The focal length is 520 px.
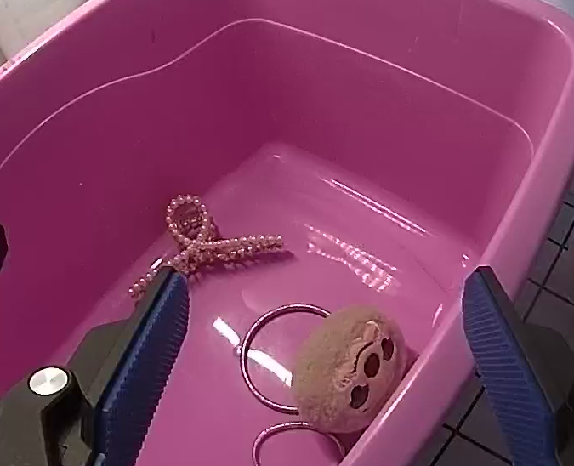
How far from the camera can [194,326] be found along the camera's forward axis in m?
0.35

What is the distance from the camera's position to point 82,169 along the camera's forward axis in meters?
0.30

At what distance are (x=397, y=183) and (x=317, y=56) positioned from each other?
0.10 metres

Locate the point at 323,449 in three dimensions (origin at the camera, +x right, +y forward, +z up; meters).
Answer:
(0.020, 0.297, -0.131)

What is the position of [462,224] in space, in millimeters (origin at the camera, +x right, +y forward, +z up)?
(117, 339, 4)

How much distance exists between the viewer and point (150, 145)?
1.096ft

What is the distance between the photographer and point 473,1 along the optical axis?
8.68 inches

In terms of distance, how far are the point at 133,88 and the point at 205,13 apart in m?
0.07

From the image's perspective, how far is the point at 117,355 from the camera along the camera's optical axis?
8.8cm

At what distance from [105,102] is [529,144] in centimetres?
23.9

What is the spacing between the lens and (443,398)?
0.13 meters

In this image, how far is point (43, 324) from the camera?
0.33m

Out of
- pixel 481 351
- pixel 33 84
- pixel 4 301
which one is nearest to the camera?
pixel 481 351

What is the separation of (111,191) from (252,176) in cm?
12.2

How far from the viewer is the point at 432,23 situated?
24.6cm

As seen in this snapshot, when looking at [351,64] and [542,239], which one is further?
[351,64]

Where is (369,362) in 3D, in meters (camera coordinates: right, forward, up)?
(0.043, 0.274, -0.070)

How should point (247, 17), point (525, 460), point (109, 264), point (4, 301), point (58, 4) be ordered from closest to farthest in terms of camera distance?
point (525, 460)
point (4, 301)
point (247, 17)
point (109, 264)
point (58, 4)

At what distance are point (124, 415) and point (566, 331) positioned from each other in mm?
313

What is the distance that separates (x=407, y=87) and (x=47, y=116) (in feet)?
0.68

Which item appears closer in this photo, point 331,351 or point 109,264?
point 331,351

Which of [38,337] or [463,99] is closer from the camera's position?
[463,99]

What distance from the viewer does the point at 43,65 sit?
24.8 centimetres
